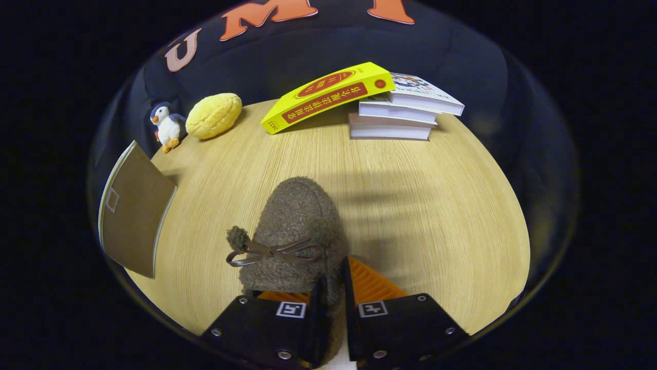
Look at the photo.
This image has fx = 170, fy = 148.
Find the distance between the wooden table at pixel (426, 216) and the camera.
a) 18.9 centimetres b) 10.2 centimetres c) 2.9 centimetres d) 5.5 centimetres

a) 18.9 centimetres

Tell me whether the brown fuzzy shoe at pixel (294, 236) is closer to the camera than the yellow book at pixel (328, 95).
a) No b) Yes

b) Yes

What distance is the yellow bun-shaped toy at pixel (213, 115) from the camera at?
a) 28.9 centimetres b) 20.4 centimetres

a) 28.9 centimetres

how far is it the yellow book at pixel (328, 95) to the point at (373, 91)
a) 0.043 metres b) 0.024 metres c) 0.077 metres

c) 0.077 metres

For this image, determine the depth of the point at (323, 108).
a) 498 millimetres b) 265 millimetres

b) 265 millimetres

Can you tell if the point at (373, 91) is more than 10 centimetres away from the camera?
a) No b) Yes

b) Yes

